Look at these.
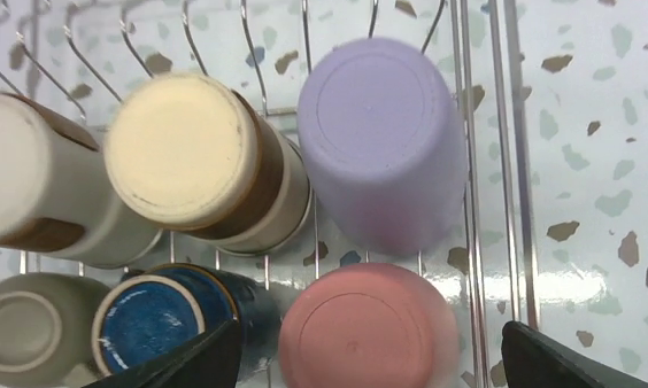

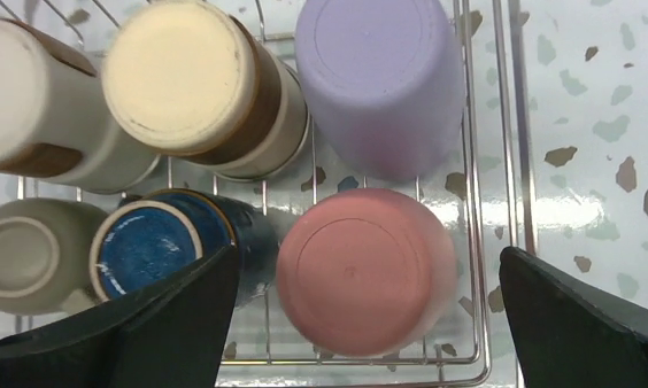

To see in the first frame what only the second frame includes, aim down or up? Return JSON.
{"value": "down"}
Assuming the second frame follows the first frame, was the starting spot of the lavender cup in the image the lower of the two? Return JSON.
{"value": "yes"}
